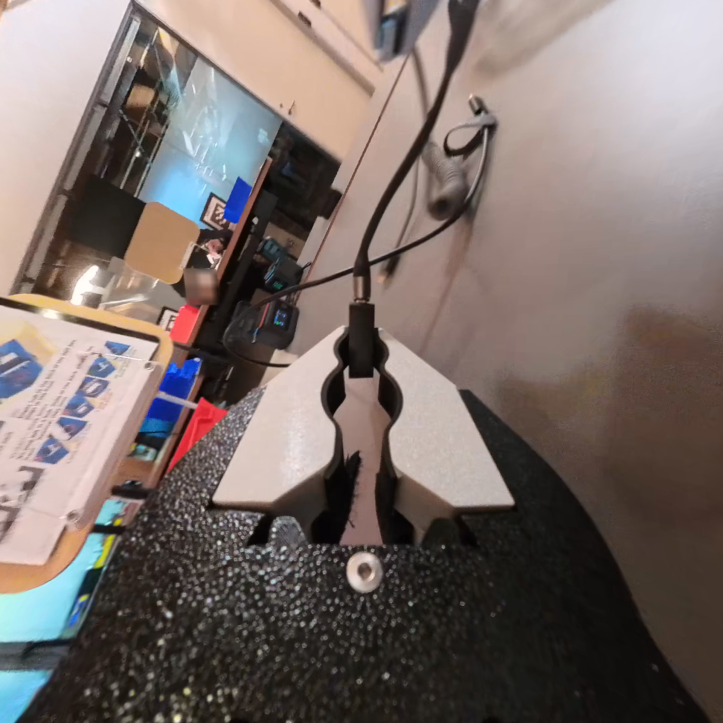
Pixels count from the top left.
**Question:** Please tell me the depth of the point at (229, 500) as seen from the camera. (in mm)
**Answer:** 64mm

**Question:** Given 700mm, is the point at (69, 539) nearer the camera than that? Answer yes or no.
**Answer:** yes

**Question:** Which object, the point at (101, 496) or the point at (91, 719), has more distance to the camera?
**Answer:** the point at (101, 496)

